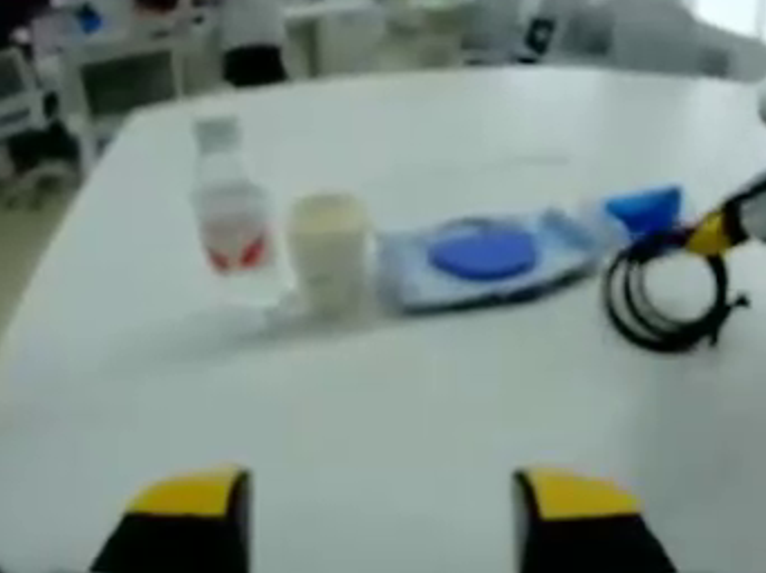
Input: Tap the blue disc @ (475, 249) on its right side, camera view. Does the blue disc end up farther or closer, relative to the bottle @ (231, 200)? Return JSON.
Output: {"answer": "closer"}
Input: Which side edge of the image does the bottle @ (231, 200) fail to be nearer to than the blue disc, left or right? Return JSON.
Output: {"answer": "right"}
